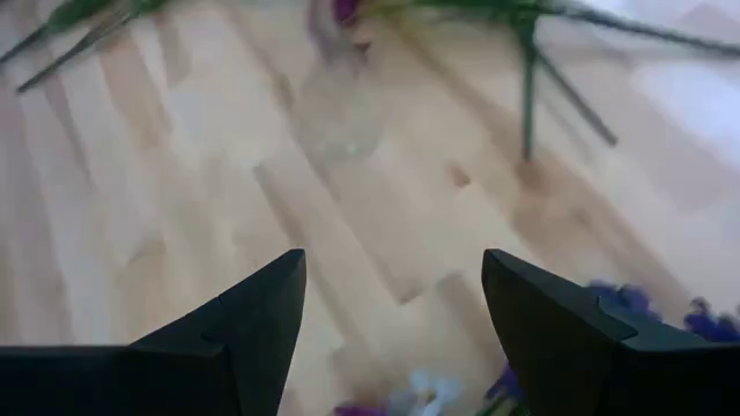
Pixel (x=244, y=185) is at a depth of 30.2 cm.
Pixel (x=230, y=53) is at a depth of 35.7 cm.
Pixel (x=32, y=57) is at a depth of 42.1 cm.
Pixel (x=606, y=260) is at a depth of 22.9 cm.
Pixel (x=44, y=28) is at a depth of 43.5 cm.
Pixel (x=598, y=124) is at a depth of 25.9 cm.
